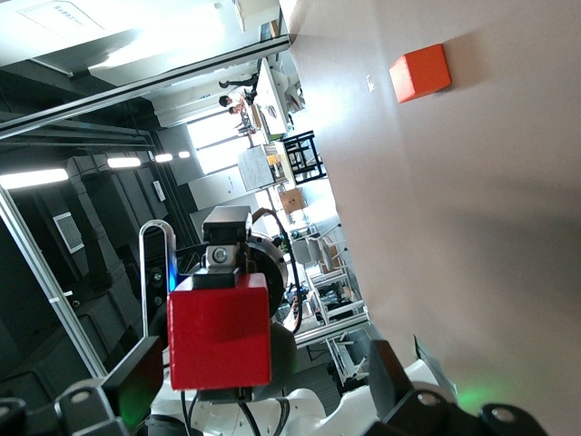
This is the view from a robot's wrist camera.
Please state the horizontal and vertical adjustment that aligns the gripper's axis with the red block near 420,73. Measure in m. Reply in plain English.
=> It's 0.162 meters right and 0.201 meters up.
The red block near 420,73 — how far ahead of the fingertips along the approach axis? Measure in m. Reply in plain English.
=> Around 0.266 meters to go.
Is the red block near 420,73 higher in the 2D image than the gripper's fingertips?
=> Yes.
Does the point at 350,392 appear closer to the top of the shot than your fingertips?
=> No.
